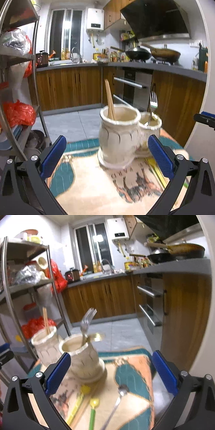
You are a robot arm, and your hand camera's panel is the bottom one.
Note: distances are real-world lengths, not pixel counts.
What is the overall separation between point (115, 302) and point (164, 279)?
3.894 feet

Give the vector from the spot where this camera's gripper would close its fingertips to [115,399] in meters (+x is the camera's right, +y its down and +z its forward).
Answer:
(0.010, 0.141, 0.060)

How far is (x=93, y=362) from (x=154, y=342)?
29.53 inches

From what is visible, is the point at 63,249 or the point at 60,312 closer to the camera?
the point at 60,312

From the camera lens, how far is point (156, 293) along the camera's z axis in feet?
1.960

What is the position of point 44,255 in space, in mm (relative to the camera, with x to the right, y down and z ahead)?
(-928, -968, 1019)

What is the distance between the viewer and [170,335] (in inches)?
19.00

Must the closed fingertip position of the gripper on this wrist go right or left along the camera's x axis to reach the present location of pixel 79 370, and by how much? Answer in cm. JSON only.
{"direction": "left", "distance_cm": 7.1}

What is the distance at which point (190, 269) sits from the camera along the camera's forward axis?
19.4 cm

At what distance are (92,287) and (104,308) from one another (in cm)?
40.6

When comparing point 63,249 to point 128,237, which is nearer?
point 128,237

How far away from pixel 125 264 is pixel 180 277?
1687 millimetres

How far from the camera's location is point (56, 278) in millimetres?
1270

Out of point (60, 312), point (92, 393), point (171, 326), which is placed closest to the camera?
point (92, 393)

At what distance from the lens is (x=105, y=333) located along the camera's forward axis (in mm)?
1474

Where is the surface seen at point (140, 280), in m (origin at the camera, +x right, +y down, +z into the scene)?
(0.346, -0.443, 0.973)

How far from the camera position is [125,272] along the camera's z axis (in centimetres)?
137.2

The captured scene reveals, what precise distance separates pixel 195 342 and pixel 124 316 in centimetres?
146.3

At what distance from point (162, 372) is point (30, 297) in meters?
1.276

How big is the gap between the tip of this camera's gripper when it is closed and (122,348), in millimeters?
1032

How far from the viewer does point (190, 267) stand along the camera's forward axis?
192 mm

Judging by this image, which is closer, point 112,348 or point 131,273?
point 112,348

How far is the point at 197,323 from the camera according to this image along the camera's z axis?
244 mm

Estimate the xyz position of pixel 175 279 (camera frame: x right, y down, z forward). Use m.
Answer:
(0.289, -0.185, 0.336)

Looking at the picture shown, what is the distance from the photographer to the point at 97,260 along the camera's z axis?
6.289 feet

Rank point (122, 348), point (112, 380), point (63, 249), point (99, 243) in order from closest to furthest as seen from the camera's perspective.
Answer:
1. point (112, 380)
2. point (122, 348)
3. point (63, 249)
4. point (99, 243)

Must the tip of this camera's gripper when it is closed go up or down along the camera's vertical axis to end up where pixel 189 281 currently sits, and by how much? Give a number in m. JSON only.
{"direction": "up", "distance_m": 0.185}
